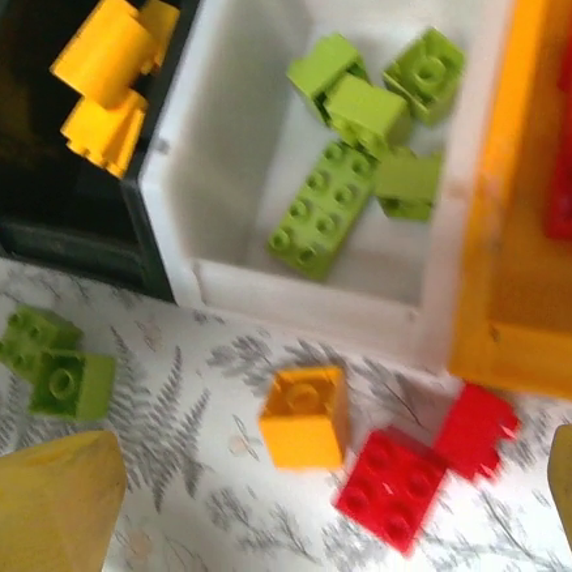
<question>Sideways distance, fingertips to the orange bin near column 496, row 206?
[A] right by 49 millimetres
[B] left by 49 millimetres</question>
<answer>A</answer>
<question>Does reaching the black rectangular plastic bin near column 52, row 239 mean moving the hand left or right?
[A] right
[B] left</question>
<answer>B</answer>
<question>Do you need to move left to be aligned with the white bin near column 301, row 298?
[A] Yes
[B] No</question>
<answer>A</answer>
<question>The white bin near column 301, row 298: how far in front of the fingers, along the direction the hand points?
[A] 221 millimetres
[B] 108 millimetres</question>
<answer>B</answer>
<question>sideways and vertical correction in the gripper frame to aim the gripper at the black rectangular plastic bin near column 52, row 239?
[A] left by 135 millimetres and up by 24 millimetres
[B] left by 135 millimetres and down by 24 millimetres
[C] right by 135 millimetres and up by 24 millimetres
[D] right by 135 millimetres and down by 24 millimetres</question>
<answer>B</answer>
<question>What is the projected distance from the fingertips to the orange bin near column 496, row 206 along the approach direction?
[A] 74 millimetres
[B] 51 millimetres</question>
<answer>A</answer>
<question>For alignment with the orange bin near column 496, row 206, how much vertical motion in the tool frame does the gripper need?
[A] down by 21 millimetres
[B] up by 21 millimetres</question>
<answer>B</answer>
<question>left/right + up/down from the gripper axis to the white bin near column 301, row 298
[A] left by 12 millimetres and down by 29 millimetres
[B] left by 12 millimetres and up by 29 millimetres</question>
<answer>A</answer>
